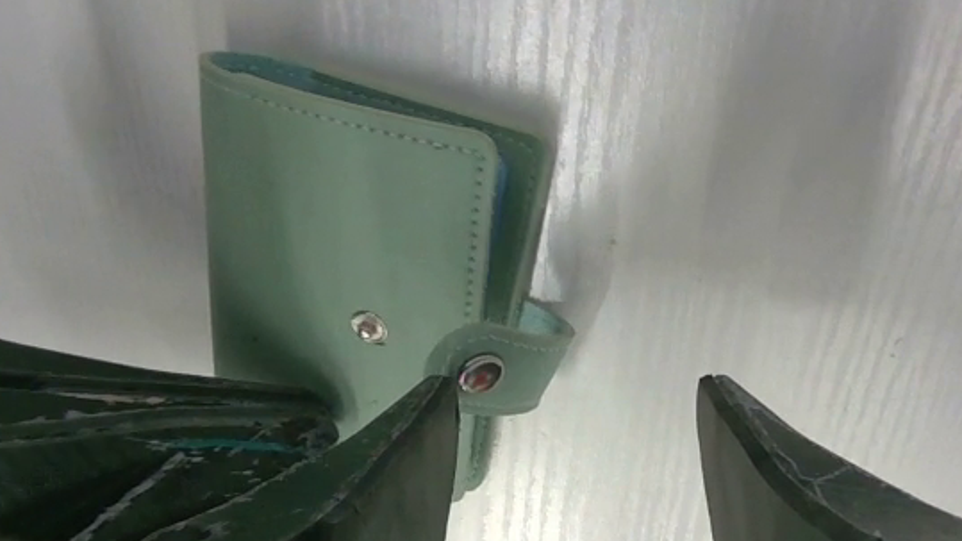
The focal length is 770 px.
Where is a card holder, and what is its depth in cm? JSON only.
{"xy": [373, 193], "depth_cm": 16.1}
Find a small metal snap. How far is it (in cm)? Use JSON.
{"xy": [479, 375], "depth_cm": 16.0}
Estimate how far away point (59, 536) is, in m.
0.152
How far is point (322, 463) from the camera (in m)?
0.099
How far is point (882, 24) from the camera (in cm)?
14.4
